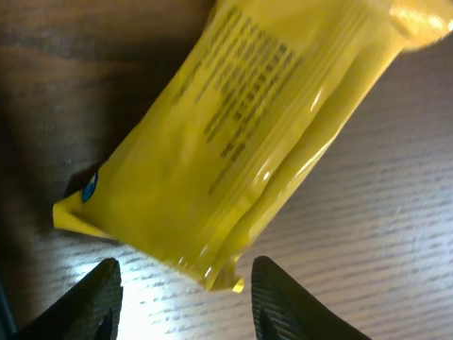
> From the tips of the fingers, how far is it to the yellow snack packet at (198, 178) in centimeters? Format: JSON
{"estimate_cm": 3.7}
